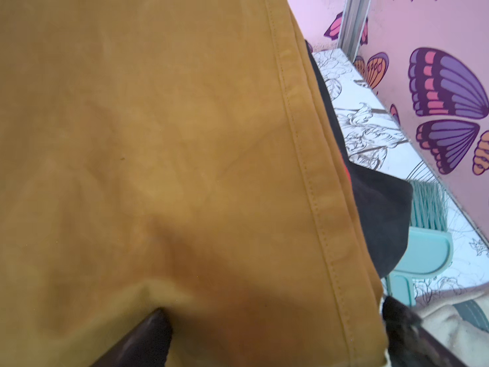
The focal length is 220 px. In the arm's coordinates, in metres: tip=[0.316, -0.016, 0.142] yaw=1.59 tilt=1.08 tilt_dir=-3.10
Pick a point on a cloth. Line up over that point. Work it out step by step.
Cloth: pixel (156, 184)
Spot straight below the gripper: (282, 344)
Gap right in the picture ≈ -0.056 m
Gap up in the picture ≈ 0.050 m
Picture right, in the arm's axes = (cos(yaw), sin(yaw)) = (cos(1.59), sin(1.59)) = (-0.019, 1.000)
Picture up, in the arm's axes = (-sin(yaw), cos(yaw)) = (-1.000, -0.019)
Move = gap right · picture right + gap up · picture up = -0.056 · (-0.019, 1.000) + 0.050 · (-1.000, -0.019) = (-0.049, -0.057) m
New position = tip + move = (0.316, -0.016) + (-0.049, -0.057) = (0.267, -0.073) m
Length of the move = √((-0.049)² + (-0.057)²) = 0.075 m
Lined up already (within 0.02 m)? 0.075 ≥ 0.02, so no
